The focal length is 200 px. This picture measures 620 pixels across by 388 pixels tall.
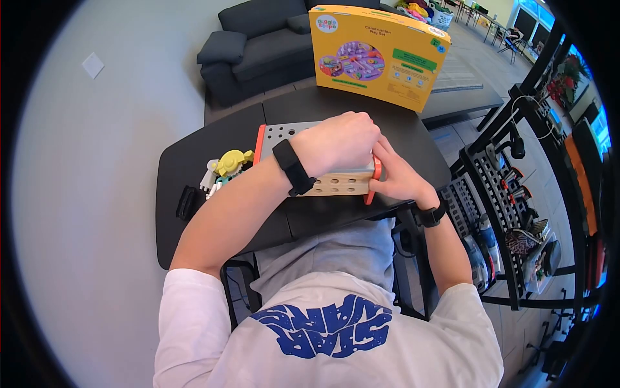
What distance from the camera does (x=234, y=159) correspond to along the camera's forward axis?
0.53 metres

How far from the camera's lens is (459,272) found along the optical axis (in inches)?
11.84

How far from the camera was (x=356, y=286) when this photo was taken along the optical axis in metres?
0.40

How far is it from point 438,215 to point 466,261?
130 millimetres

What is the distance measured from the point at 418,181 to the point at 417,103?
15.39 inches

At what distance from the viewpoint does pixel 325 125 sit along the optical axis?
23.3cm

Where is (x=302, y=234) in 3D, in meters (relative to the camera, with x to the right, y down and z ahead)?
(-0.030, 0.099, 0.515)

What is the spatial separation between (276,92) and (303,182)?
1.63 metres

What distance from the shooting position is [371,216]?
51.5 centimetres

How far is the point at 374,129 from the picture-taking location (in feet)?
0.80

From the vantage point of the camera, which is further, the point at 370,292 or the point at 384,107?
the point at 384,107

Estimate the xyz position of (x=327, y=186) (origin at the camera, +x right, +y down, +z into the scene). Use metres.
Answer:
(0.028, -0.022, 0.411)

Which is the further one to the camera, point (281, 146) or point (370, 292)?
point (370, 292)

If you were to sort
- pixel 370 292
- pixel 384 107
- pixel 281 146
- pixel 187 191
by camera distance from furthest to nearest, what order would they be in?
pixel 384 107
pixel 187 191
pixel 370 292
pixel 281 146

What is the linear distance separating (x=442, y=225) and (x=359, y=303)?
21.0 cm

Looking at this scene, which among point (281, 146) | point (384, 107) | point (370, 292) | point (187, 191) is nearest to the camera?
point (281, 146)

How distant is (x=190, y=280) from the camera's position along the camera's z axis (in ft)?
0.62

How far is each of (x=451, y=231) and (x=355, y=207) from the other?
253 millimetres

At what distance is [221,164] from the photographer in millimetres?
529

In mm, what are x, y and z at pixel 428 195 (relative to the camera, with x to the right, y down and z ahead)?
(206, -4, 315)

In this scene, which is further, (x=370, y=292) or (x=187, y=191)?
(x=187, y=191)

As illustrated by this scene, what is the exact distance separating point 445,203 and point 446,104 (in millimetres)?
1022

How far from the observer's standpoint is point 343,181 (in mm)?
393
